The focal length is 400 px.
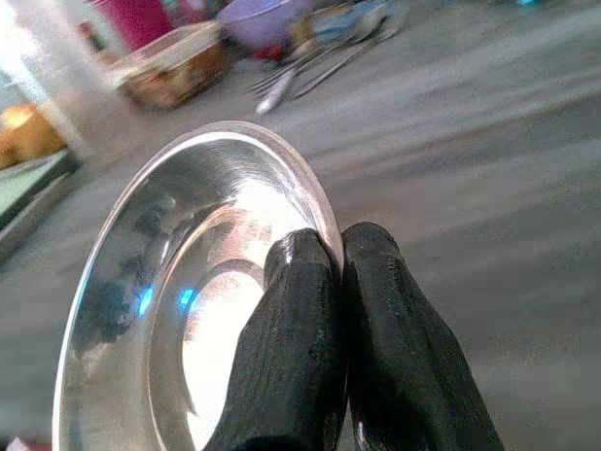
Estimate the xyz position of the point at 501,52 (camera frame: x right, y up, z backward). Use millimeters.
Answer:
(156, 134, -303)

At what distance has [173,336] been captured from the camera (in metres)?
0.167

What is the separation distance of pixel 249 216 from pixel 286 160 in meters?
0.050

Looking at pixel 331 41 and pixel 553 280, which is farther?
pixel 331 41

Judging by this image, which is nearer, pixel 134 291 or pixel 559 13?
pixel 134 291

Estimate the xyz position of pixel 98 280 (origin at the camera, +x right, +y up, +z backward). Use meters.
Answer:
(-0.087, -0.024, -0.171)

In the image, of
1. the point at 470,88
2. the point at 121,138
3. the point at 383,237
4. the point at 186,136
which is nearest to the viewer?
the point at 383,237

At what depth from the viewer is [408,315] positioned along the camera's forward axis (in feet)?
0.213

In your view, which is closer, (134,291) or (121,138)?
(134,291)

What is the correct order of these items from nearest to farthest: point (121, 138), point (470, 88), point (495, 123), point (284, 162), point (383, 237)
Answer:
point (383, 237) → point (284, 162) → point (495, 123) → point (470, 88) → point (121, 138)

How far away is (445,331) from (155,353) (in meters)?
0.139

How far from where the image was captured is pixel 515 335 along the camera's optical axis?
14.5 cm

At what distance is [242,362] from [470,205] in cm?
17.1

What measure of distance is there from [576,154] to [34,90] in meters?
0.472

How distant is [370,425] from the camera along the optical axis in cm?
6.4

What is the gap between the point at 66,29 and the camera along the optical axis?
39.1 cm

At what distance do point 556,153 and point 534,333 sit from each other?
4.34 inches

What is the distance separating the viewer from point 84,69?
1.347 ft

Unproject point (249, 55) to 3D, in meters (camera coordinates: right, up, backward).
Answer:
(-0.067, 0.225, -0.520)

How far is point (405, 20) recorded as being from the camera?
0.430m

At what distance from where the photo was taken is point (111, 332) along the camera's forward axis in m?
0.171

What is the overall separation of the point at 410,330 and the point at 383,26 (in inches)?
17.71

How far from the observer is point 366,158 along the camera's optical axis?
0.266 meters
